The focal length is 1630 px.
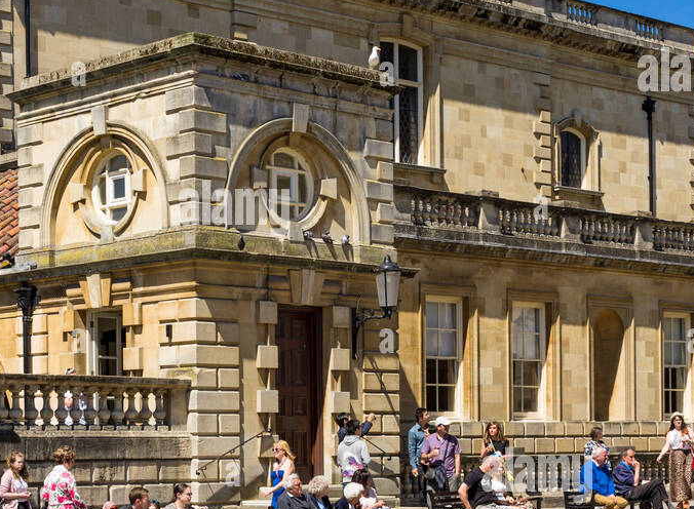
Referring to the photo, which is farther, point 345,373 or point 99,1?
point 99,1

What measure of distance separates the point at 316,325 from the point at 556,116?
61.7ft

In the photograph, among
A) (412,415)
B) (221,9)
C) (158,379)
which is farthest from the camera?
(221,9)

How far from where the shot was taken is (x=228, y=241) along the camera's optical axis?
880 inches

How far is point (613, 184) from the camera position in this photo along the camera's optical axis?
43.0 metres

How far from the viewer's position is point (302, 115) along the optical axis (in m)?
23.7

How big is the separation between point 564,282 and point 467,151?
309 inches

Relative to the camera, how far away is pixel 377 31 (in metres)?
37.5

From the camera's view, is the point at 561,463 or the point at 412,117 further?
the point at 412,117

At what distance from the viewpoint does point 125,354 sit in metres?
23.1

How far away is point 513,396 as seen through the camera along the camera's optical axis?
31.0 m

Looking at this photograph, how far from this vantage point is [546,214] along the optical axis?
3159cm

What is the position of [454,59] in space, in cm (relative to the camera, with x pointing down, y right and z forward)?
(-464, 254, 3899)

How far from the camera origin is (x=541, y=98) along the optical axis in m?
41.2

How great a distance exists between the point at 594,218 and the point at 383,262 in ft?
30.2

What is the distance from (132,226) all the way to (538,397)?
1121 cm

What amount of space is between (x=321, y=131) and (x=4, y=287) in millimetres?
5556

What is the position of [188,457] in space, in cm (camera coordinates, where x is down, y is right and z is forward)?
(281, -219, 2251)

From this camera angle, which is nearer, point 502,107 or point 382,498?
point 382,498

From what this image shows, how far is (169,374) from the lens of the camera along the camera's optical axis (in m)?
22.6

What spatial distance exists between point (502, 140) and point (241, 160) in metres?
18.1

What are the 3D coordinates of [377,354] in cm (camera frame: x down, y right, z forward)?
(152, 46, 2484)

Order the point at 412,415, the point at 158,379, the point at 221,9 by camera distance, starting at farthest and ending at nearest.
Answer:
the point at 221,9 > the point at 412,415 > the point at 158,379
